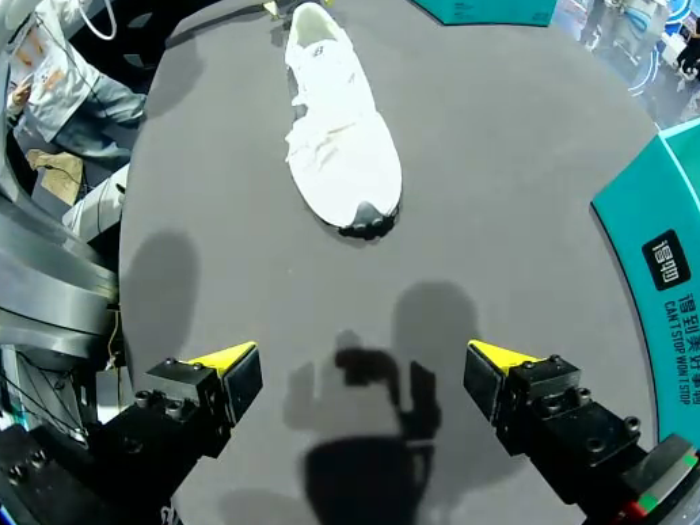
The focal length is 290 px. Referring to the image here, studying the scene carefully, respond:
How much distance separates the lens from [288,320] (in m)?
0.263

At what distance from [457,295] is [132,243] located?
0.413 m

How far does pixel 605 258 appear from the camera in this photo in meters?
0.232

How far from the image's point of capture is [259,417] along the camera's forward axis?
23.9 centimetres

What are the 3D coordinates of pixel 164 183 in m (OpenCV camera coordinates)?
(-0.267, -0.107, 0.339)

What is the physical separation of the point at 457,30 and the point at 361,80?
1.106 ft

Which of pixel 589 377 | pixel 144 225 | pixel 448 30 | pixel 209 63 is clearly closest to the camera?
pixel 589 377

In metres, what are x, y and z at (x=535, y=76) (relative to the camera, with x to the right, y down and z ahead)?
(0.298, -0.297, 0.320)

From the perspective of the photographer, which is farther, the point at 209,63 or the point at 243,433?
the point at 209,63

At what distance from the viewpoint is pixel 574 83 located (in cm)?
30.9

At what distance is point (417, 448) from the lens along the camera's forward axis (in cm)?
21.4

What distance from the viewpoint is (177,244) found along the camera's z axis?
1.000 feet

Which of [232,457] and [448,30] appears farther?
[448,30]

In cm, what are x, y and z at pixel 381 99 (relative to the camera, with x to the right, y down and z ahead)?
(4.0, -21.1, 32.9)

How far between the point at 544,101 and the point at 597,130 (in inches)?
3.92

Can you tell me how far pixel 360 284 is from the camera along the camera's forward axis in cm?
26.5

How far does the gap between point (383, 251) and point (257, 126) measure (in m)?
0.243

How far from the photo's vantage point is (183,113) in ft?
1.258

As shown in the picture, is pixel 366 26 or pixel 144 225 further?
pixel 366 26

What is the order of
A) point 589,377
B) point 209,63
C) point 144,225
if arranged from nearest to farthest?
point 589,377 → point 144,225 → point 209,63

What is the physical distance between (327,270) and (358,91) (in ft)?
0.568

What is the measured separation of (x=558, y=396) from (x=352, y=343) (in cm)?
20.0

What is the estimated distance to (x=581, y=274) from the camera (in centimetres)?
23.3
